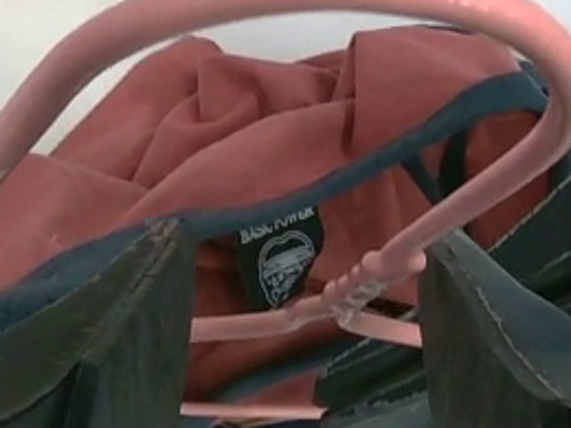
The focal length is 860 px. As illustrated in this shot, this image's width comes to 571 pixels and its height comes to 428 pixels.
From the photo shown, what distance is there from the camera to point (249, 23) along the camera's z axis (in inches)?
16.66

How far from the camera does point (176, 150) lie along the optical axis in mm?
345

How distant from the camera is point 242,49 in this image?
1.372 feet

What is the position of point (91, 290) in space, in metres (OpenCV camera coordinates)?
(-0.025, 0.010, 0.111)

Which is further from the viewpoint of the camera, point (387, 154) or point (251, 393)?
point (387, 154)

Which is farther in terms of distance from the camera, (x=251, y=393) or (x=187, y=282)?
(x=251, y=393)

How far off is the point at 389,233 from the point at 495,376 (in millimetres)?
239

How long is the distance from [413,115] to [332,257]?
0.061 meters

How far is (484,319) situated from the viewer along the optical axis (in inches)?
3.91

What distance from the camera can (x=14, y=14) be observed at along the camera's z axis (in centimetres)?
38.9

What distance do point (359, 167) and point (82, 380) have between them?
8.82 inches

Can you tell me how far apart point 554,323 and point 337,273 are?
22.3cm

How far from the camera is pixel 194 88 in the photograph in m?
0.381

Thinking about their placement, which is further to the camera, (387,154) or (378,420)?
(387,154)

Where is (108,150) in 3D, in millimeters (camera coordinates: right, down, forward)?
(-74, -27, 362)

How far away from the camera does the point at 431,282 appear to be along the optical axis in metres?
0.135

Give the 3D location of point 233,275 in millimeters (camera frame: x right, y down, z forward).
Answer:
(-17, 20, 285)

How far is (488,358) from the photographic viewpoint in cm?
9.3

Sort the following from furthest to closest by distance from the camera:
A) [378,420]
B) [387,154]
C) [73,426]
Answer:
[387,154]
[378,420]
[73,426]

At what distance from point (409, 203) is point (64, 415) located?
0.884ft

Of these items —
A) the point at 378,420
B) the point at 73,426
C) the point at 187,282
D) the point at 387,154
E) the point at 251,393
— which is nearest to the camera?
the point at 73,426

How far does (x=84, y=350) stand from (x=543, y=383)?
0.046 metres

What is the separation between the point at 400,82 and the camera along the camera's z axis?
325mm
